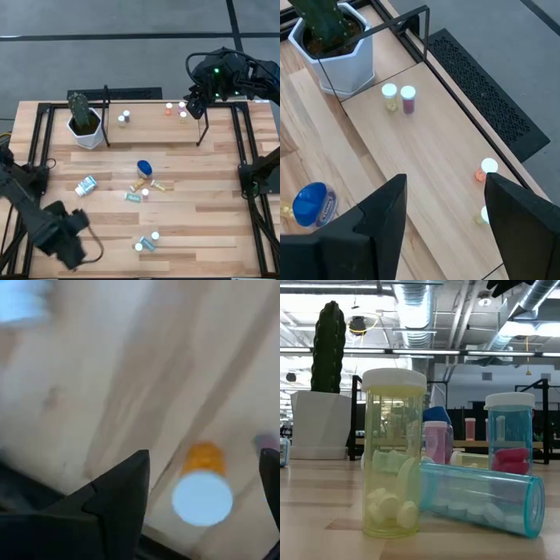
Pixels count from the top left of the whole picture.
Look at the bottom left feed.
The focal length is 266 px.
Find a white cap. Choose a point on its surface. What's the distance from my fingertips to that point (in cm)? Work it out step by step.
Where the fingertips would meet: at (204, 461), depth ≈ 11.0 cm
White cap: at (202, 488), depth ≈ 19.1 cm
Ahead = object depth − fingertip depth = 19.1 − 11.0 = 8.1 cm
Right of the fingertips ≈ 0.6 cm
Down from the fingertips ≈ 3.4 cm
Total distance = √(ahead² + right² + down²) = √(8.1² + 0.6² + 3.4²) = 8.8 cm
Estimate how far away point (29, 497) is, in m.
0.27
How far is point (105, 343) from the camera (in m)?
0.24
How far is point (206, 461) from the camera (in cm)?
21.8
